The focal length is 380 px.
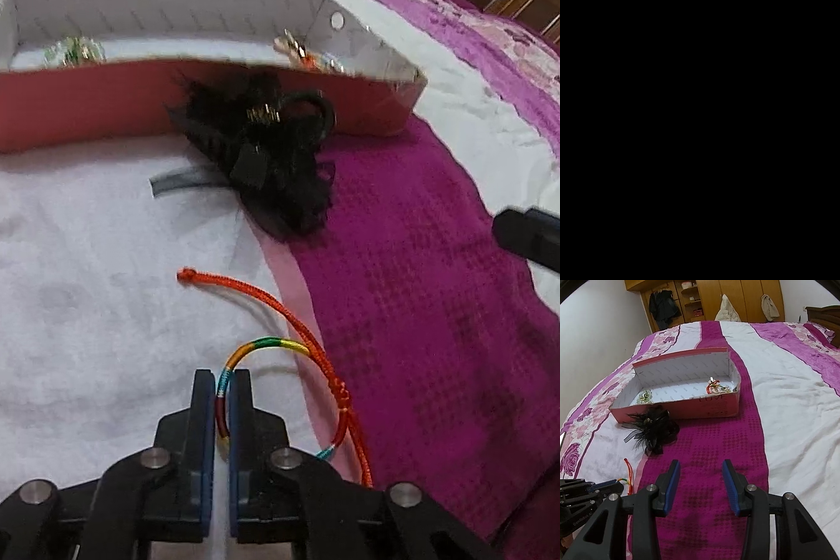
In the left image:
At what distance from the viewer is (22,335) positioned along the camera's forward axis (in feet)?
0.361

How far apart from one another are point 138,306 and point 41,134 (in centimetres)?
10.3

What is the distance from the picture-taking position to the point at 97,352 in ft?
0.386

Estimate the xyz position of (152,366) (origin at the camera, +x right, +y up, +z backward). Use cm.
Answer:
(-4.2, -2.9, -12.2)

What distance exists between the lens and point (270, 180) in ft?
0.509

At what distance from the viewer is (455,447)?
0.143 metres

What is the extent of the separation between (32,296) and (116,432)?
0.059 m

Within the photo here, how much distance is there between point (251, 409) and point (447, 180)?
0.714 ft

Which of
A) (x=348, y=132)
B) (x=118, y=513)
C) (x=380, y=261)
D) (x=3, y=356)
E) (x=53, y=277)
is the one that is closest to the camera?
(x=118, y=513)

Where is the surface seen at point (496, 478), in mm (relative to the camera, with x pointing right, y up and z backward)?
(107, -91, -143)

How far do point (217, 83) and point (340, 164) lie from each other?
8.5 cm

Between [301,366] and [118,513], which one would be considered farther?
[301,366]

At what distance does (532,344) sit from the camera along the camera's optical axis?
18.9 cm

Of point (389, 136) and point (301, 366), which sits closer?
point (301, 366)

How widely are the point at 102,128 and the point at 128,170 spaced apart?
29 millimetres

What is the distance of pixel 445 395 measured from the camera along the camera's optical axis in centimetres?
15.3

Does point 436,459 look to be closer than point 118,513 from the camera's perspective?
No

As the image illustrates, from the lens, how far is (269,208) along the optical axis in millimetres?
168

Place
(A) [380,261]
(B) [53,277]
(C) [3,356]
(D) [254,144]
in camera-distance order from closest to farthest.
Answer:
(C) [3,356]
(B) [53,277]
(D) [254,144]
(A) [380,261]

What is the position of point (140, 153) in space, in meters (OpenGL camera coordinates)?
(-0.066, 0.062, -0.170)

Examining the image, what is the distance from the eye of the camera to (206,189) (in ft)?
0.554

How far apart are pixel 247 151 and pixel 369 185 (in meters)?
0.096

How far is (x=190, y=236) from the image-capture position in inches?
6.01
